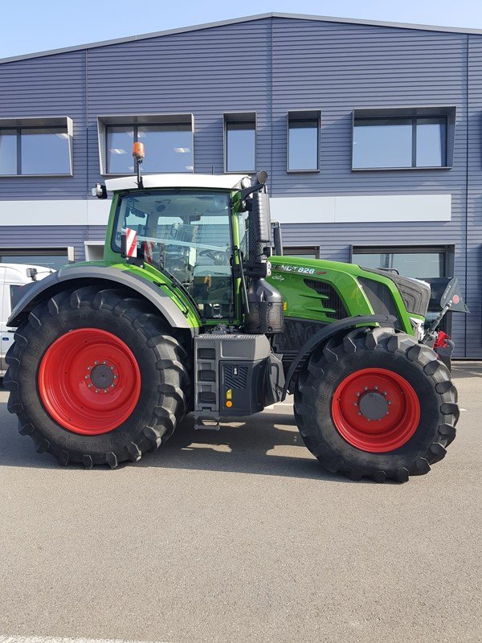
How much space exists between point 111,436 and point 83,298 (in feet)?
3.92

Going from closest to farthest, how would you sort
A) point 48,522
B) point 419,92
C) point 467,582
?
point 467,582
point 48,522
point 419,92

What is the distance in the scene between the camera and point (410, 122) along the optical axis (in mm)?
11922

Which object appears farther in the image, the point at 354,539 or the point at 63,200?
the point at 63,200

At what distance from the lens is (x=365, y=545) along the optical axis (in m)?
2.77

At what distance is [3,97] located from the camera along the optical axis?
1227cm

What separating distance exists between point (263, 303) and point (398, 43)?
35.1 ft

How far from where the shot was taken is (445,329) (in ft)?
37.5

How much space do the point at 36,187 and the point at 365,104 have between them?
861 cm

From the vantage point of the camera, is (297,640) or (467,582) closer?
(297,640)

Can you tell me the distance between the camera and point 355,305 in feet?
14.3

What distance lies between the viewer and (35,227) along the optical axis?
1221cm

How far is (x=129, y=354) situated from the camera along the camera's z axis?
4.02 meters

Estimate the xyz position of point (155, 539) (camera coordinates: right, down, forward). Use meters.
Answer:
(-0.51, 1.30, 2.81)

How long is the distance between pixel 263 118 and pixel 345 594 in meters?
11.5

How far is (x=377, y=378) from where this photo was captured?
380 cm

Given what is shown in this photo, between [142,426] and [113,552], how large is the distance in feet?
4.37

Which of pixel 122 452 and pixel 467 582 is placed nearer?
pixel 467 582

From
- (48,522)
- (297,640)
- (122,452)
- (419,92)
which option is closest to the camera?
(297,640)

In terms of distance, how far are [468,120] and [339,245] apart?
4.36 metres

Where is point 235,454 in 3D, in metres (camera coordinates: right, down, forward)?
(-0.05, 1.23, 4.38)

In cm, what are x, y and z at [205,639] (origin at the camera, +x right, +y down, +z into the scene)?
(-15, 135, 201)

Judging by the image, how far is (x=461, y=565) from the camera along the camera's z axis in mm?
2564
